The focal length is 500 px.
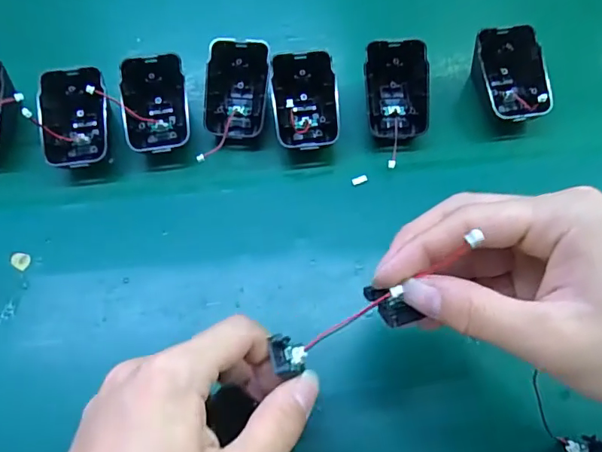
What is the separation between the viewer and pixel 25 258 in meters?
0.319

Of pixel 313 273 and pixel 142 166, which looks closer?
pixel 313 273

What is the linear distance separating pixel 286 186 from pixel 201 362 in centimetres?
17.4

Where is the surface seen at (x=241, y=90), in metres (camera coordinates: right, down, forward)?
(-0.045, -0.102, 0.374)

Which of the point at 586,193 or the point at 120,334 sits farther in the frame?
the point at 120,334

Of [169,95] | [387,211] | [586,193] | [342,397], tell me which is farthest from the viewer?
[169,95]

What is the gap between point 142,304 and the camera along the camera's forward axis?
306 mm

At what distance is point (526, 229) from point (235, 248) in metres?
0.182

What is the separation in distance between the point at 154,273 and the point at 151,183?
0.246 feet

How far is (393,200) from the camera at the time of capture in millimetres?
333

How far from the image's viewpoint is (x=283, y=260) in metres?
0.317

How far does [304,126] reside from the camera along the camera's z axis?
356 millimetres

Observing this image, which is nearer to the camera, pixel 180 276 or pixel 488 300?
pixel 488 300

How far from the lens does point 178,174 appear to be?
1.185 ft

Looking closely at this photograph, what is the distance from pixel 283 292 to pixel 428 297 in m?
0.116

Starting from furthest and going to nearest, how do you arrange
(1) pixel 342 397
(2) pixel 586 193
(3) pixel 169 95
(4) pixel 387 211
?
(3) pixel 169 95 → (4) pixel 387 211 → (1) pixel 342 397 → (2) pixel 586 193

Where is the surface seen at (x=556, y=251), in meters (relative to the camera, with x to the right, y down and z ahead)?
(0.097, 0.010, 0.190)

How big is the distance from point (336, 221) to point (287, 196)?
39 millimetres

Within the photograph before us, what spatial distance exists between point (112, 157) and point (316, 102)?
0.154 meters

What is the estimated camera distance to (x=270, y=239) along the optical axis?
32.4cm

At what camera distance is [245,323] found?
0.220 m

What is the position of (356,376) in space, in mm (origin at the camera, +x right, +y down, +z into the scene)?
(32, 87, 290)

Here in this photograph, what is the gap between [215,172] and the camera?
35.8cm
